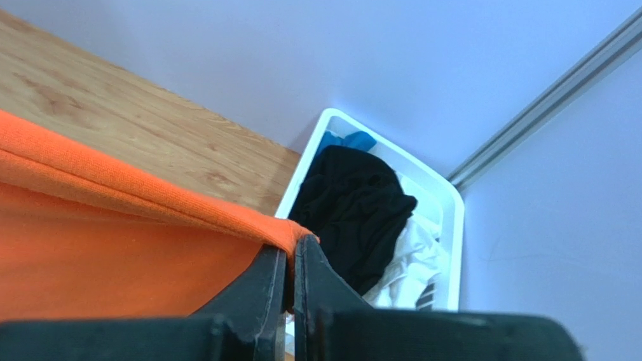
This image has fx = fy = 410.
> Say whether point [142, 136] is located less than 200cm from the camera that shot this. Write 1 for yes and 0 for no.
1
> Tell me the depth offset from point [570, 157] to point [158, 142]. [cm]
about 14.7cm
> Compared with point [319, 299], is point [470, 67] farther from the camera? Write 1 for yes and 0 for no.
1
> From where this photo was taken, how far away is point [440, 19] (cm)?
about 61.8cm
> Give the depth of point [599, 203] relative to the camera. [cm]
about 50.8cm
> Measure how far point [599, 203] and point [570, 157] are from each other. [cm]
about 10.0cm
